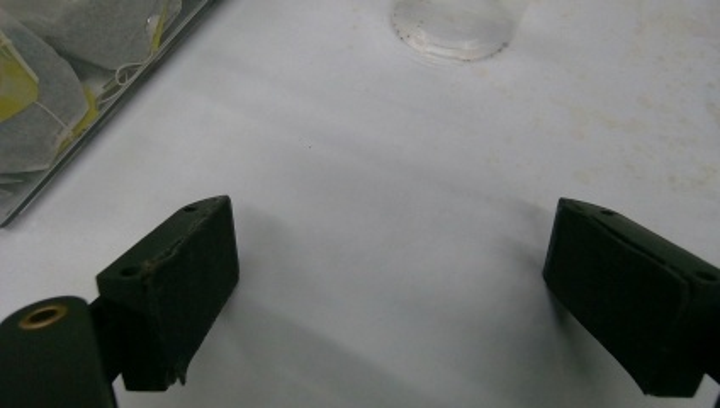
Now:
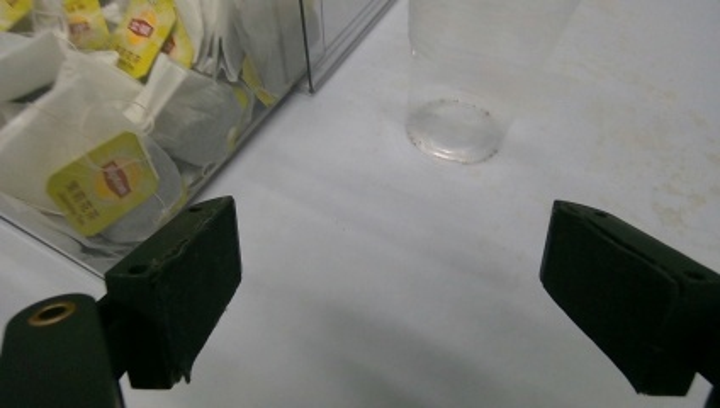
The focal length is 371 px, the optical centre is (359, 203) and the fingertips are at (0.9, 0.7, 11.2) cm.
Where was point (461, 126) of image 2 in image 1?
[460, 15]
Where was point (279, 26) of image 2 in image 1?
out of view
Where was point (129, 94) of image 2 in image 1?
out of view
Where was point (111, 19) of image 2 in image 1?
out of view
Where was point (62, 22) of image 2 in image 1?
out of view
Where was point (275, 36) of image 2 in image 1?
out of view
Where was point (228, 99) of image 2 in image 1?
out of view
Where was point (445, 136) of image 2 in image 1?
[441, 28]
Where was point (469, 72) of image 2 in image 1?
out of view
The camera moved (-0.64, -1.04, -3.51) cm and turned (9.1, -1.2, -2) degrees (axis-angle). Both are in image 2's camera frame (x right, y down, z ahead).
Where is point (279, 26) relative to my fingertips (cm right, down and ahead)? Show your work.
Match in image 1: out of view, so can't triangulate
Estimated depth ~ 16.3 cm
Right of the camera = (x - centre x) * depth / focal length = (279 - 359) * 16.3 / 371 = -3.5 cm
Down from the camera = (y - centre y) * depth / focal length = (26 - 203) * 16.3 / 371 = -7.8 cm
Offset = (right, down, depth) - fingertips = (-3.5, -7.8, 16.3) - (0.9, 0.7, 11.2) = (-4.4, -8.5, 5.1) cm
Is that point where the fingertips would close? no
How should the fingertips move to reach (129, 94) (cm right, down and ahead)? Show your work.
Match in image 1: out of view, so can't triangulate
Estimated depth ~ 13.8 cm
Right of the camera = (x - centre x) * depth / focal length = (129 - 359) * 13.8 / 371 = -8.6 cm
Down from the camera = (y - centre y) * depth / focal length = (94 - 203) * 13.8 / 371 = -4.1 cm
Offset = (right, down, depth) - fingertips = (-8.6, -4.1, 13.8) - (0.9, 0.7, 11.2) = (-9.5, -4.8, 2.6) cm
Is that point where the fingertips would close? no
